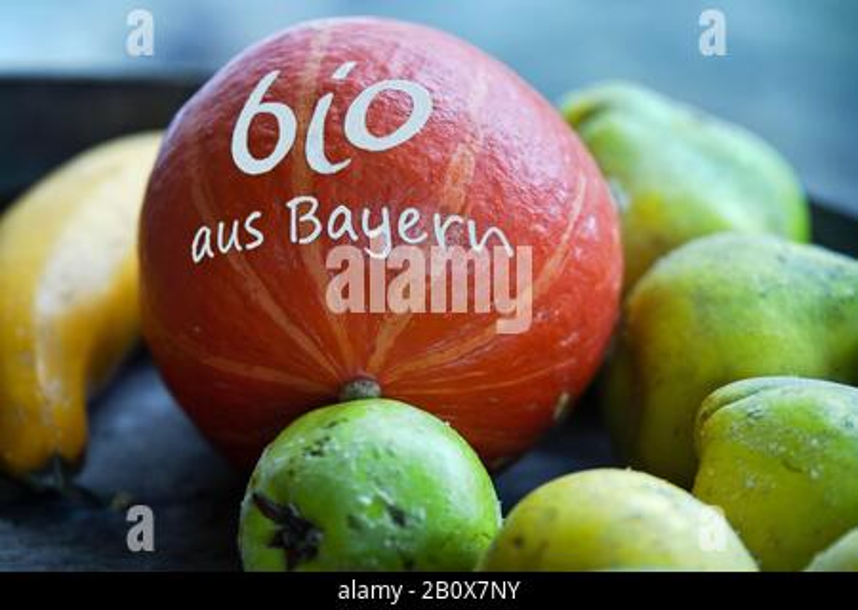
How long would a straight line from the green pear at pixel <614, 528> to the orange pumpkin at pixel <349, 161> be? Reply in plain English.
I'd say 0.188 metres.

Distance of the orange pumpkin from the lens? Reply in plain English.
I'd estimate 0.703 metres.

Could you check if the green pear at pixel <614, 528> is closer to the camera than 0.4 metres?
No

